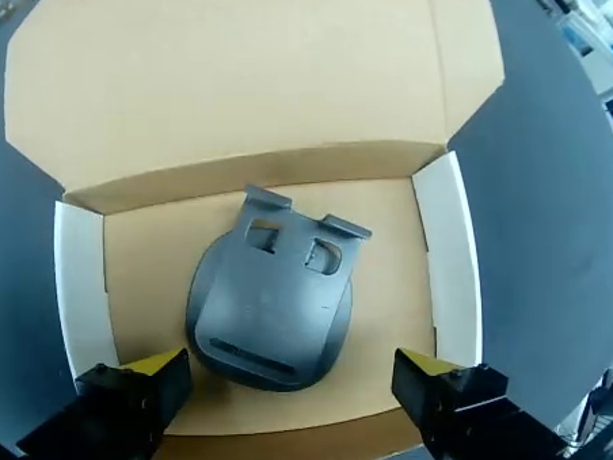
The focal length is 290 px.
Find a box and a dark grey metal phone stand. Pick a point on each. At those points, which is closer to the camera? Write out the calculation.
Box: pixel (300, 59), depth ≈ 9.8 cm
Dark grey metal phone stand: pixel (270, 299), depth ≈ 12.9 cm
Compare the depths: 9.8 < 12.9
Closer: box
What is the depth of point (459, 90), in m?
0.107
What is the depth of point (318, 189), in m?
0.154
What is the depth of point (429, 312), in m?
0.154
